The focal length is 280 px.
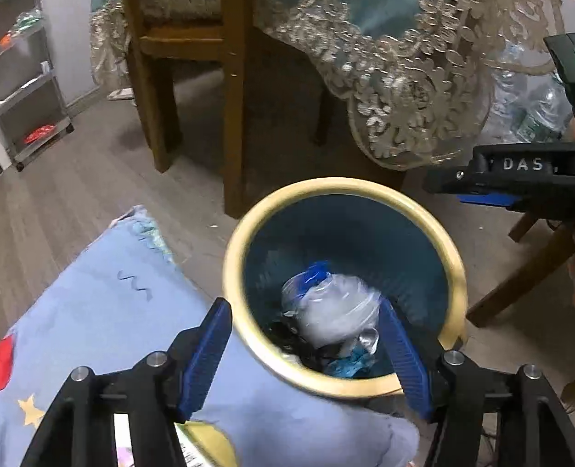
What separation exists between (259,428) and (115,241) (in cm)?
27.8

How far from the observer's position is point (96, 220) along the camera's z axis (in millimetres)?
648

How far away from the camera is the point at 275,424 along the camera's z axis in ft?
0.671

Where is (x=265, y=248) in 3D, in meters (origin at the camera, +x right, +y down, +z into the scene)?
(-0.027, 0.018, 0.344)

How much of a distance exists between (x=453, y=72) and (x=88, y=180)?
977 millimetres

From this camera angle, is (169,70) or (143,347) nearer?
(143,347)

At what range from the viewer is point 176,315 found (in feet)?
0.869

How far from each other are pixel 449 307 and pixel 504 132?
124.6cm

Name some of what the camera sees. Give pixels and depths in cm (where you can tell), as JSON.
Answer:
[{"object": "blue cloth", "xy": [93, 283], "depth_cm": 27.7}, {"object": "bin", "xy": [456, 265], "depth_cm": 27.8}, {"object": "clear plastic bag", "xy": [332, 306]}]

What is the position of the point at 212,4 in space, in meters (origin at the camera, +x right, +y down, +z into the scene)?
(-0.138, -0.395, 0.359)

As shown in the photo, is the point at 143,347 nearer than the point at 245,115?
Yes

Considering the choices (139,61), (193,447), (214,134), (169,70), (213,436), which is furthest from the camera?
(214,134)

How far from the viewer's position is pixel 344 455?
186mm

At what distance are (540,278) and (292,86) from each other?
116.2 cm

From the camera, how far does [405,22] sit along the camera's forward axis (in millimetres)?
216

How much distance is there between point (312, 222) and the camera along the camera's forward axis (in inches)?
15.06

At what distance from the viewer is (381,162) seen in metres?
0.370

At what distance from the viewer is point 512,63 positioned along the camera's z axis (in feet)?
0.616
